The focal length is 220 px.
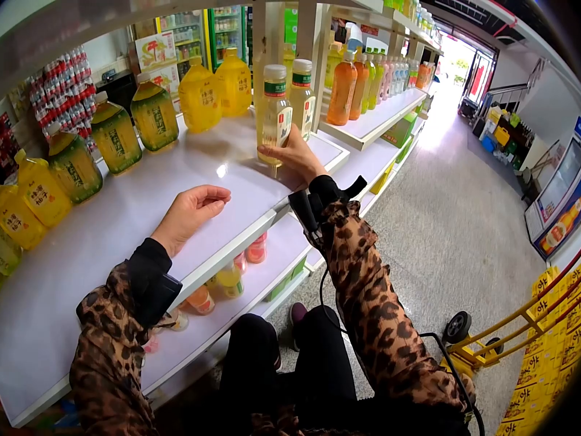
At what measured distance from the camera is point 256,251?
2.197 ft

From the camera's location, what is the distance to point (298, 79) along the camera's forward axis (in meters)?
0.398

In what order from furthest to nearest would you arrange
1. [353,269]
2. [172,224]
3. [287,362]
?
[287,362] > [353,269] > [172,224]

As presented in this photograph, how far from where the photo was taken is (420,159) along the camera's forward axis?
2035 mm

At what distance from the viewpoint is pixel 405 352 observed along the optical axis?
0.210 m

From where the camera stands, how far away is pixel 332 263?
33.7 cm

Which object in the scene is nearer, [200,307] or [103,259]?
[103,259]

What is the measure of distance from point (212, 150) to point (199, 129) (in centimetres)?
9.9

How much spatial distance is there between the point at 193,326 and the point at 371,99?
950mm

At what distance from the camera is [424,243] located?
139.3 cm

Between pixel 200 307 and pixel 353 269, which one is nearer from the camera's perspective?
pixel 353 269

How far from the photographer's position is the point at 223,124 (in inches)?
21.79

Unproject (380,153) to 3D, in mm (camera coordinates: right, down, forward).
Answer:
(547, -380, 1230)

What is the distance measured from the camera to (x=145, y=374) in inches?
16.60

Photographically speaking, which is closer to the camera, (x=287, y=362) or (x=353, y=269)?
(x=353, y=269)

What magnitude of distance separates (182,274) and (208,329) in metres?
0.372

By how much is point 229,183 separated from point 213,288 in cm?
35.4

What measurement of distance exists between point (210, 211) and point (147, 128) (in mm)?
289

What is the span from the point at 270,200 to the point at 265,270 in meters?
0.371

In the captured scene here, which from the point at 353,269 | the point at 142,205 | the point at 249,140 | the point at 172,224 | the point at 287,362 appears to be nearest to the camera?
the point at 172,224

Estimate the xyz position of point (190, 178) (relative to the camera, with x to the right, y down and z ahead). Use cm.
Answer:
(-20.0, -8.0, 41.6)

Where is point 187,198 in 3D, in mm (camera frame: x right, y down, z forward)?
(-149, -29, 301)

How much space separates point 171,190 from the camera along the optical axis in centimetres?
38.8
